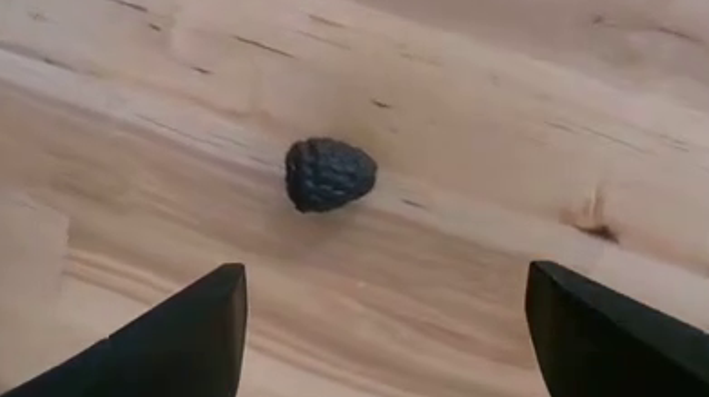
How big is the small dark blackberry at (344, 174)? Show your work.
Physical size ≈ 2.6 cm
Edge pixels: (287, 174), (376, 174)
Size in the image = 376 - 287 = 89 px
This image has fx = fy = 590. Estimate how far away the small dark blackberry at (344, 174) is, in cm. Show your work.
Distance from the camera = focal length · physical size / size in the image = 590 · 2.6 / 89 = 17.2 cm
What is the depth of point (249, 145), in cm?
18.9
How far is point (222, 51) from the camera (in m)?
0.18
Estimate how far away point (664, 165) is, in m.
0.18
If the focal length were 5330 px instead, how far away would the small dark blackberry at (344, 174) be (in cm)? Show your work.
Distance from the camera = focal length · physical size / size in the image = 5330 · 2.6 / 89 = 155.7 cm
